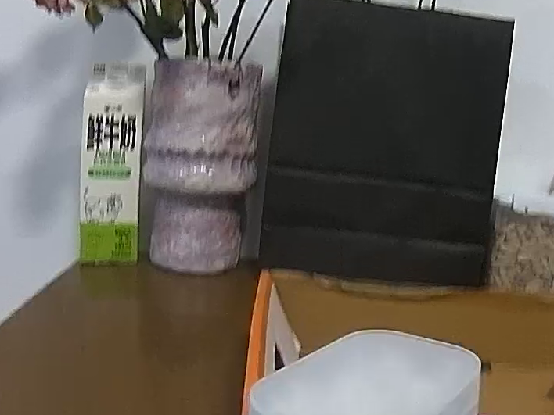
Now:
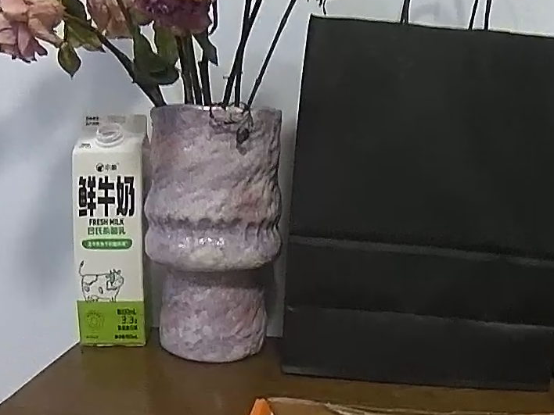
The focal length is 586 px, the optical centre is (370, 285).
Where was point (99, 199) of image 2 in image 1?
[105, 135]
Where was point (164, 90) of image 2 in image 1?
[168, 45]
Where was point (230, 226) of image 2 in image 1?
[220, 158]
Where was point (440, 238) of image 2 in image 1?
[389, 172]
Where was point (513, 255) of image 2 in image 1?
[448, 187]
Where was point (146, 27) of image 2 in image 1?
out of view
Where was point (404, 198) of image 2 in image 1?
[362, 139]
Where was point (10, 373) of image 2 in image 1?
[0, 300]
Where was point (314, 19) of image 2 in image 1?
out of view
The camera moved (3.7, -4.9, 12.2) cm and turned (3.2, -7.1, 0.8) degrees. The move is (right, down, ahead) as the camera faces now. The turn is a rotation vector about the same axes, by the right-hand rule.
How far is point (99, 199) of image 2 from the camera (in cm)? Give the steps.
Same point in image 1: (105, 135)
Lens distortion: too large to triangulate
Depth by eye ≈ 52.0 cm
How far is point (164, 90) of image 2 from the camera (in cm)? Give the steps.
Same point in image 1: (168, 45)
Lens distortion: too large to triangulate
Depth by eye ≈ 51.4 cm
